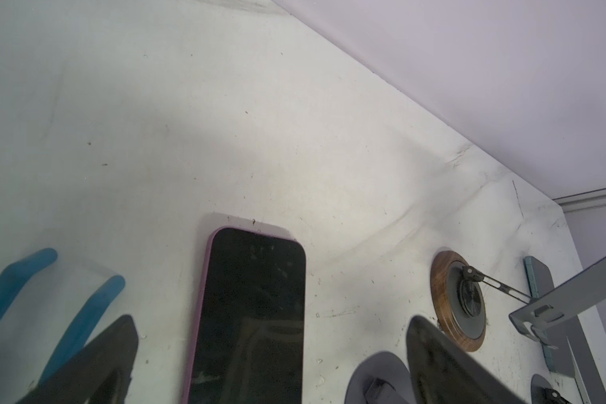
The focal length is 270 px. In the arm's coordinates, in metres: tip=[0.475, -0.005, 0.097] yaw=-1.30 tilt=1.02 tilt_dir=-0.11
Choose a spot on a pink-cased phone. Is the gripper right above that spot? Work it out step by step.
Pink-cased phone: pixel (251, 315)
Spot straight below the gripper: (211, 325)
Error right in the picture ≈ 0.024 m
Error up in the picture ≈ 0.005 m
Picture right, in the arm's axes = (cos(yaw), sin(yaw)) = (cos(-1.30), sin(-1.30)) = (0.267, -0.964)
Picture up, in the arm's axes = (-sin(yaw), cos(yaw)) = (0.964, 0.267)
Move = error right × picture right + error up × picture up = 0.024 × (0.267, -0.964) + 0.005 × (0.964, 0.267) = (0.011, -0.022) m
New position = tip + move = (0.475, -0.005) + (0.011, -0.022) = (0.486, -0.027) m
Length of the move = √(0.011² + (-0.022)²) = 0.025 m
Lined up (within 0.02 m)? 0.025 ≥ 0.02, so no
